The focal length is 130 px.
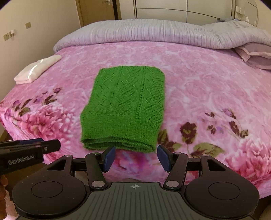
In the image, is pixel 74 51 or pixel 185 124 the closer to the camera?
pixel 185 124

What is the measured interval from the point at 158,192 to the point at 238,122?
0.35m

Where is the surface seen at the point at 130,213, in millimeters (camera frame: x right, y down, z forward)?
(-2, 38, 40)

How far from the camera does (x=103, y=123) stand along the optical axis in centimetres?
24.3

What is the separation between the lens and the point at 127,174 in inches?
8.93

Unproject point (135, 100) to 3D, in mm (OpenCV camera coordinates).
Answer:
(0, -39, 278)

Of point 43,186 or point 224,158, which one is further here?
point 224,158

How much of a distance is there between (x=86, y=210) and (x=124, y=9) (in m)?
2.31

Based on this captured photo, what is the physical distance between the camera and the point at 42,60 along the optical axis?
0.62 m

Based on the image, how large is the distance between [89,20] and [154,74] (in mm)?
2237

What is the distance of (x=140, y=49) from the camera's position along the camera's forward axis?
2.141ft

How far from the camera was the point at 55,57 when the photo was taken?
0.66 metres

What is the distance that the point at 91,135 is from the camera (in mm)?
239

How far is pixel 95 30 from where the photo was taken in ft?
2.58

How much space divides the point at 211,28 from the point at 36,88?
1.34 m

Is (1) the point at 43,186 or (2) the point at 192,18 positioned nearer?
(1) the point at 43,186

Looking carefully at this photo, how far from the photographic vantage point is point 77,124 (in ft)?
1.00
